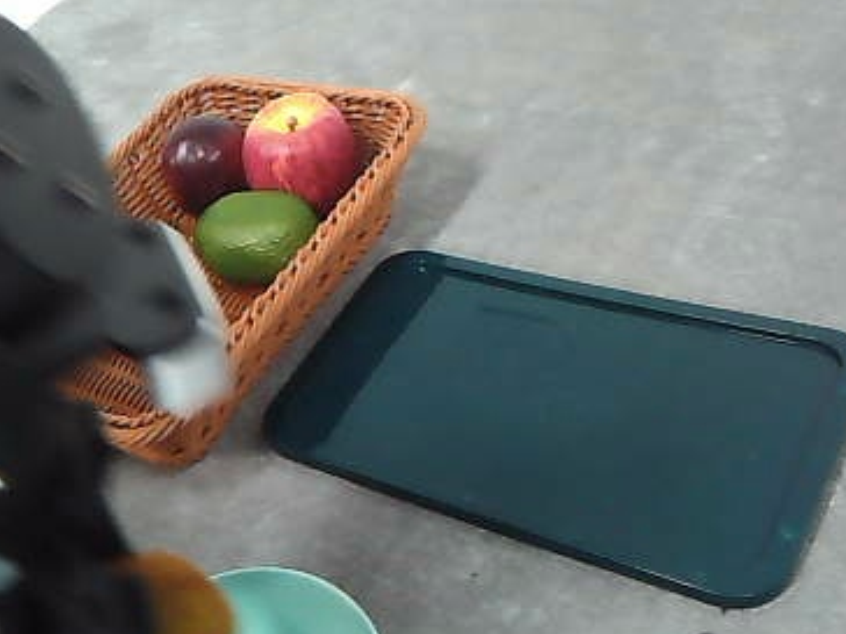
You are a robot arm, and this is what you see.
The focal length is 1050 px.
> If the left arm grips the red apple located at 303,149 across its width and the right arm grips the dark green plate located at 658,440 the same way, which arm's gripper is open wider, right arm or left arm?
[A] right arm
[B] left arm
[A] right arm
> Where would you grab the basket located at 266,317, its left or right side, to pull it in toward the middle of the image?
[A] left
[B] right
[B] right
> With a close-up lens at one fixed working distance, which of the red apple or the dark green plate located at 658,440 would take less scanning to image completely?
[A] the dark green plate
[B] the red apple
[B] the red apple
